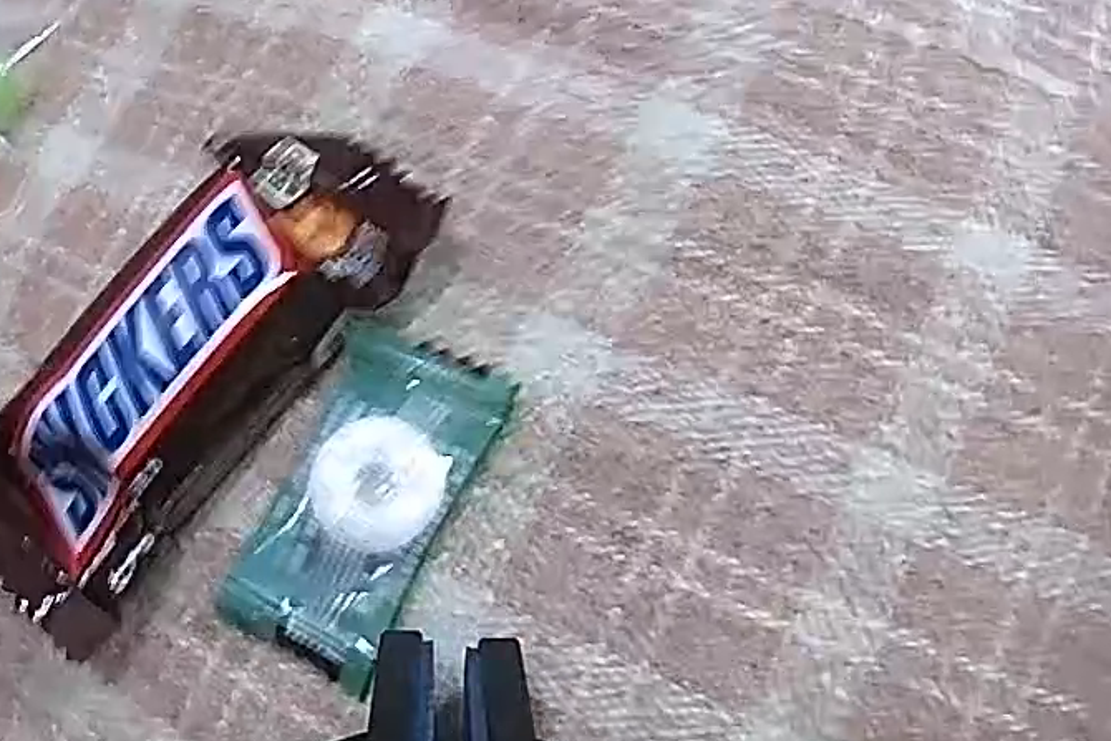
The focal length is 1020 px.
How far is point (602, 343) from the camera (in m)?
0.138
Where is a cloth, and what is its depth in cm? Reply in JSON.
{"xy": [927, 501], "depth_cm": 12.2}
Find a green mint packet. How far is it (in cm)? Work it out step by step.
Position in the image: (412, 418)
Edge pixels: (290, 649), (441, 350)
Size in the image = sqrt((441 - 290)^2 + (649 - 350)^2) = 335 px
Real size ≈ 4.5 cm
Depth = focal length * real size / size in the image = 1020 * 4.5 / 335 = 13.7 cm
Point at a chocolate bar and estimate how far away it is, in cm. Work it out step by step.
Position in the image: (219, 322)
Edge pixels: (99, 295), (263, 433)
Size in the image = sqrt((263 - 99)^2 + (433 - 295)^2) = 214 px
Real size ≈ 3.0 cm
Depth = focal length * real size / size in the image = 1020 * 3.0 / 214 = 14.3 cm
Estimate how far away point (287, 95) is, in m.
0.160
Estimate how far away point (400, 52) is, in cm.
15.7
